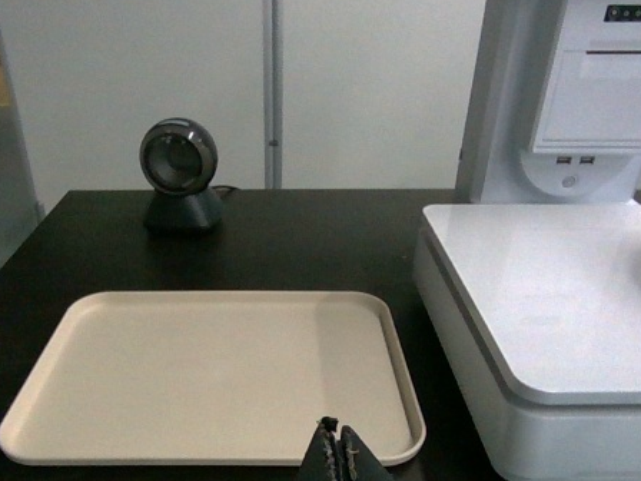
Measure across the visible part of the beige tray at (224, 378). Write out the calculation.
True span ≈ 30.2 cm
Edge pixels: (27, 378), (409, 378)
Span in the image = 409 - 27 = 382 px
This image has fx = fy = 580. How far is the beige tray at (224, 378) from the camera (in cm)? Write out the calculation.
Distance from the camera = focal length · true span / span in the image = 580 · 30.2 / 382 = 45.9 cm
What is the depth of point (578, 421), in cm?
33.2
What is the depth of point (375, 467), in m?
0.086
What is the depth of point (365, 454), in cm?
8.9
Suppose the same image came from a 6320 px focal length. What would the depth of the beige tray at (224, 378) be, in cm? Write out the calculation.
Distance from the camera = focal length · true span / span in the image = 6320 · 30.2 / 382 = 499.6 cm
